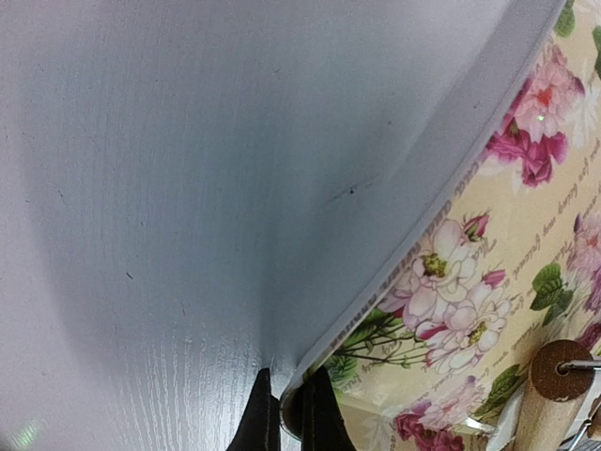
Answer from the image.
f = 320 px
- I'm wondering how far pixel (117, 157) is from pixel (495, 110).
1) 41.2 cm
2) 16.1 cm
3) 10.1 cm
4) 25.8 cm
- 3
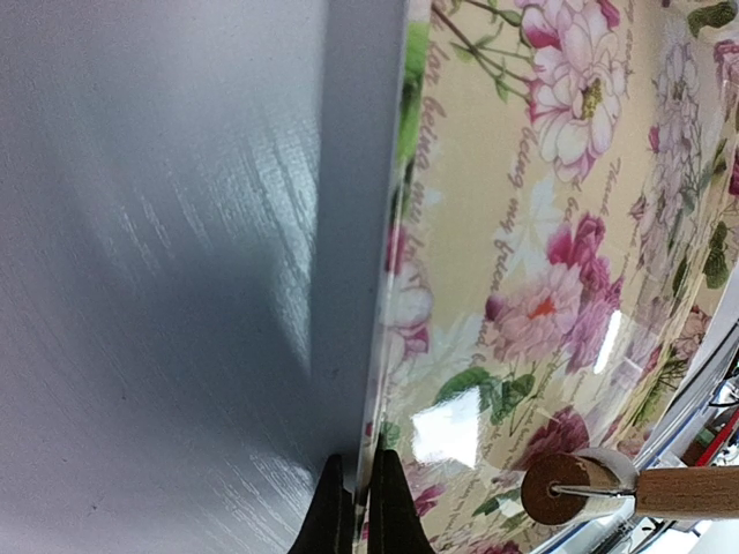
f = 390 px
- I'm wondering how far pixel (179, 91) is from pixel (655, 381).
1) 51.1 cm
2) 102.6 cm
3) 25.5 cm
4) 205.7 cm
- 3
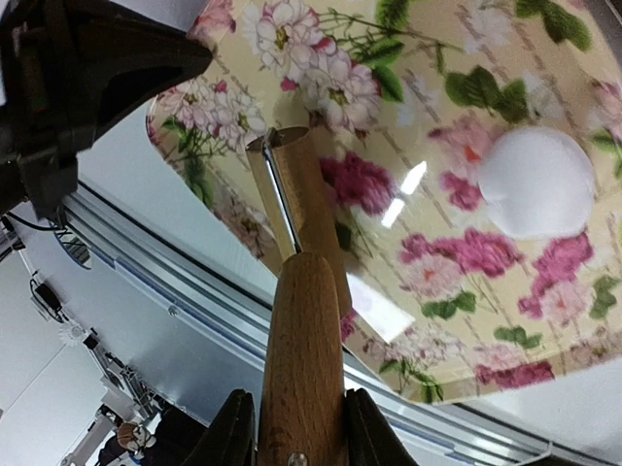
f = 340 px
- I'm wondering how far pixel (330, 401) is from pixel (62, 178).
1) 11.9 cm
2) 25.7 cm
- 1
